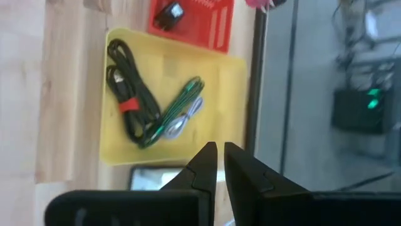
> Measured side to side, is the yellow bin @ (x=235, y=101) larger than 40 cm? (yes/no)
No.
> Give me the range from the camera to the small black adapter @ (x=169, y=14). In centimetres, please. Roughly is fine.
35 cm, roughly.
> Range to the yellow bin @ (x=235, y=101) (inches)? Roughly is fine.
Roughly 17 in from the viewpoint.
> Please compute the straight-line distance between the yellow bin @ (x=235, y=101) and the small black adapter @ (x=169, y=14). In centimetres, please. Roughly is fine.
It's about 20 cm.
